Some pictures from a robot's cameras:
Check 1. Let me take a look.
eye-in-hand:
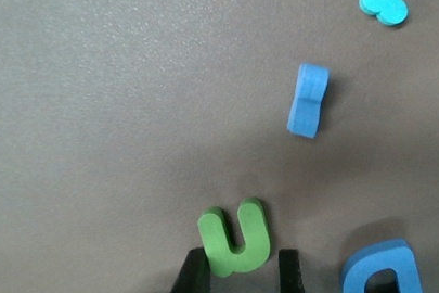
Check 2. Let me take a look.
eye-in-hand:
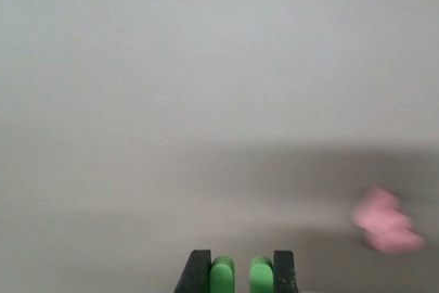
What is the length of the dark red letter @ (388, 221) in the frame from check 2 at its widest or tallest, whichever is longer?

4.2 centimetres

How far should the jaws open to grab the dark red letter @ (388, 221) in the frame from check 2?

2.7 centimetres

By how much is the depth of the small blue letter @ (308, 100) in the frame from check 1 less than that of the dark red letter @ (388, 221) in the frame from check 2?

10.5 centimetres

